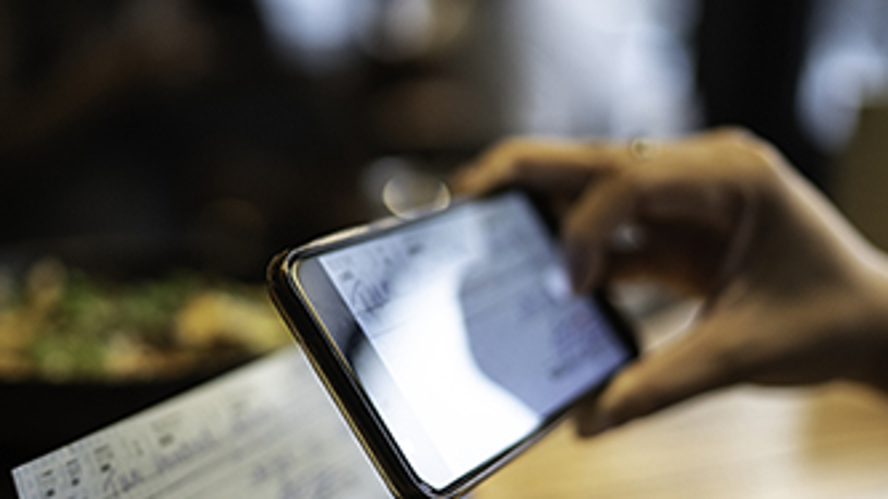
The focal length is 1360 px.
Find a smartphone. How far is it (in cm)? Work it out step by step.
Pixel: (449, 337)
Edges: (281, 313), (628, 361)
Apparent size = sqrt((628 - 281)^2 + (361 - 313)^2) = 350 px
Physical size ≈ 11.9 cm
Depth = focal length * physical size / apparent size = 1360 * 11.9 / 350 = 46.2 cm
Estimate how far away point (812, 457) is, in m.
0.68
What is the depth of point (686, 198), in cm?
56.0
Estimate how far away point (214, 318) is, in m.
0.65
